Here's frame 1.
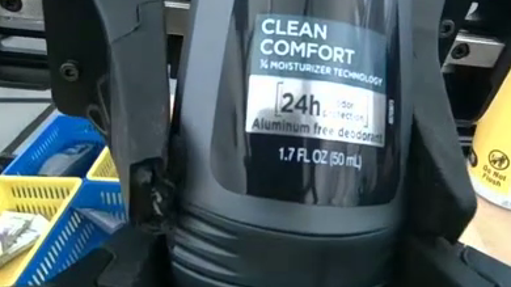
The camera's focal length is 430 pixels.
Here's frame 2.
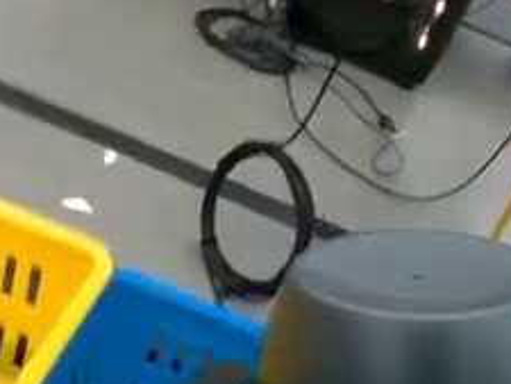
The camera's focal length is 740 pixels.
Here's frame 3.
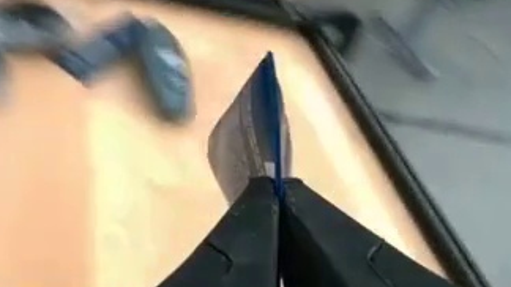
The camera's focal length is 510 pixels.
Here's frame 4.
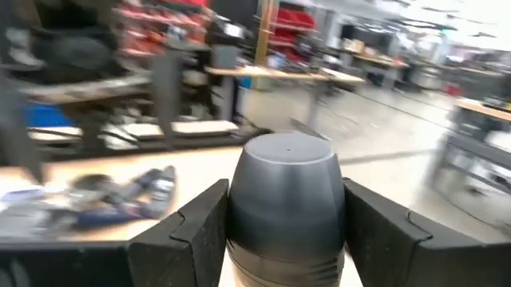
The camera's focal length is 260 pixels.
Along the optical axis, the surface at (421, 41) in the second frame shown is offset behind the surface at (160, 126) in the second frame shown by 43 cm.
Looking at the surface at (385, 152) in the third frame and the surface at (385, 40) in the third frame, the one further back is the surface at (385, 40) in the third frame.
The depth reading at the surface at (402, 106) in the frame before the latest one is 260 cm.
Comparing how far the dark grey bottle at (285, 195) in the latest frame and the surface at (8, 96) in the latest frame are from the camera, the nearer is the dark grey bottle at (285, 195) in the latest frame.
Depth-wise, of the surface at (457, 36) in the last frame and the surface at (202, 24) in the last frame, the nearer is the surface at (202, 24) in the last frame.
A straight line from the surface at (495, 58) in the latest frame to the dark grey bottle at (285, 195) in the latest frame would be 594 cm long.
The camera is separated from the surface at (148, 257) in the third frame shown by 34 cm.
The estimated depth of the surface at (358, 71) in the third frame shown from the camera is 273 cm.
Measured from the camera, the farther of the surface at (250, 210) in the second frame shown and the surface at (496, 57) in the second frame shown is the surface at (496, 57) in the second frame shown.
